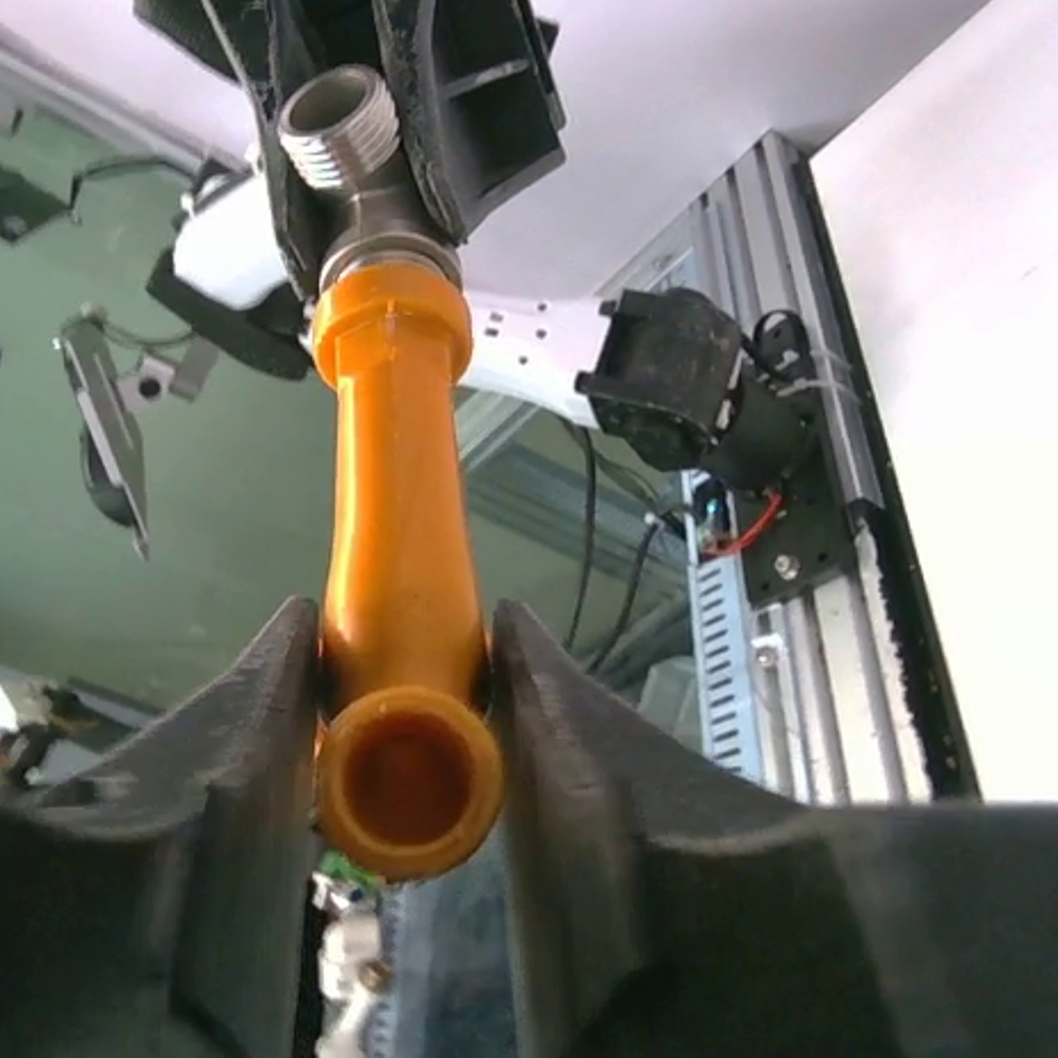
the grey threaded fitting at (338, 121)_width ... 2 centimetres
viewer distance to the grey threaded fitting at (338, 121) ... 16 centimetres
